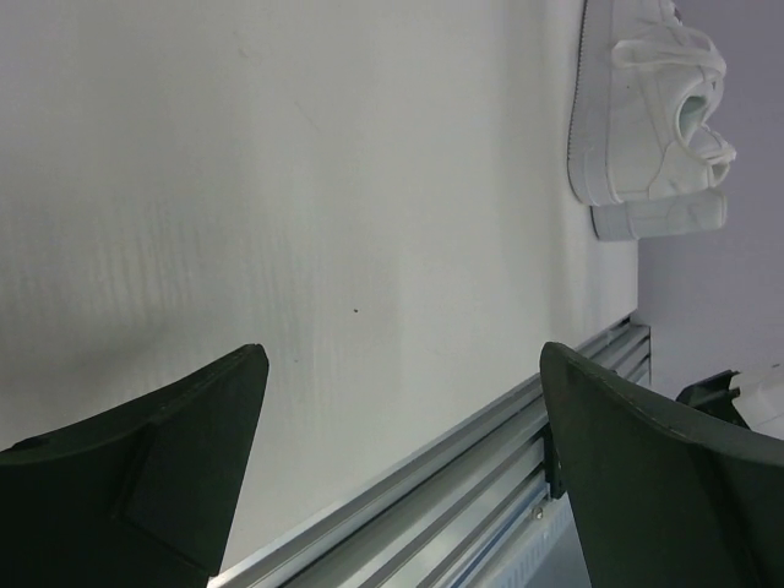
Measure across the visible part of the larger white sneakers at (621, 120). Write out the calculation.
Physical span: about 12.4 cm
Edges: (571, 120), (707, 120)
Span in the image = 707 - 571 = 136 px
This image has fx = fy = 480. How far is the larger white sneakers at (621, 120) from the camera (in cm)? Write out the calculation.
Depth = focal length * physical span / span in the image = 480 * 12.4 / 136 = 43.8 cm
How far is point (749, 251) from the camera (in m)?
0.638
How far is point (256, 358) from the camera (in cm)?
14.2
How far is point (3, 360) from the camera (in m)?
0.126
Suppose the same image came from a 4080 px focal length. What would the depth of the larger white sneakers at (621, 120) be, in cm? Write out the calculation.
Depth = focal length * physical span / span in the image = 4080 * 12.4 / 136 = 372.0 cm
